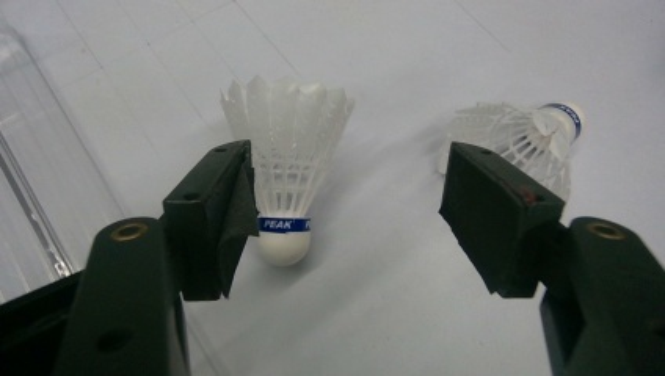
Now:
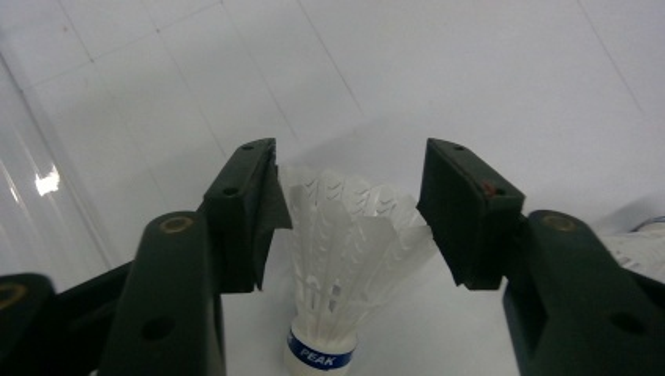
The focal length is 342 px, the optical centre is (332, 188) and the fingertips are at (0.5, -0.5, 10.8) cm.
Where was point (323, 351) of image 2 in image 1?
[282, 216]
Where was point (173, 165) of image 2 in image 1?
[163, 128]
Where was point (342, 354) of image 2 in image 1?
[299, 219]
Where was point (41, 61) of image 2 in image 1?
[66, 72]
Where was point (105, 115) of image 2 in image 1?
[113, 101]
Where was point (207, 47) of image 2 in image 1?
[184, 50]
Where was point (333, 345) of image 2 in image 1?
[290, 212]
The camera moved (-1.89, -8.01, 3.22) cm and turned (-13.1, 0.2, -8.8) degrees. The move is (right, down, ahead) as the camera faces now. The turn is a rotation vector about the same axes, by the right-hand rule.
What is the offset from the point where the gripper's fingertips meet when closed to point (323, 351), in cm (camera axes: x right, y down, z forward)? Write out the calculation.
In image 1: (282, 216)
Lens distortion: small
Without the rotation = (282, 216) rotated by (13.1, -0.2, 8.8) degrees = (283, 129)
Parallax in y = 129 - 351 = -222 px
Pixels from centre = 129 - 188 = -59 px
Depth = (focal length * move down - pixels from centre * move ahead) / parallax = (342 * (-8.01) - (-59) * 3.22) / (-222) = (-2739.42 - (-189.98)) / (-222) = -2549.44 / (-222) = 11.5 cm
Right of the camera = (x - centre x) * depth / focal length = (323 - 332) * 11.5 / 342 = -0.3 cm
Down from the camera = (y - centre y) * depth / focal length = (351 - 188) * 11.5 / 342 = 5.5 cm
Offset = (right, down, depth) - fingertips = (-0.3, 5.5, 11.5) - (0.5, -0.5, 10.8) = (-0.8, 6.0, 0.7) cm
Is that point where the fingertips would close? no
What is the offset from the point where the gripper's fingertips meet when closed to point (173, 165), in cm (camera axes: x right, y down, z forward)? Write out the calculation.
In image 1: (163, 128)
Lens distortion: small
Without the rotation = (163, 128) rotated by (13.1, -0.2, 8.8) degrees = (166, 14)
Parallax in y = 14 - 165 = -151 px
Pixels from centre = 14 - 188 = -174 px
Depth = (focal length * move down - pixels from centre * move ahead) / parallax = (342 * (-8.01) - (-174) * 3.22) / (-151) = (-2739.42 - (-560.28)) / (-151) = -2179.14 / (-151) = 14.4 cm
Right of the camera = (x - centre x) * depth / focal length = (173 - 332) * 14.4 / 342 = -6.7 cm
Down from the camera = (y - centre y) * depth / focal length = (165 - 188) * 14.4 / 342 = -1.0 cm
Offset = (right, down, depth) - fingertips = (-6.7, -1.0, 14.4) - (0.5, -0.5, 10.8) = (-7.2, -0.5, 3.6) cm
Is that point where the fingertips would close? no
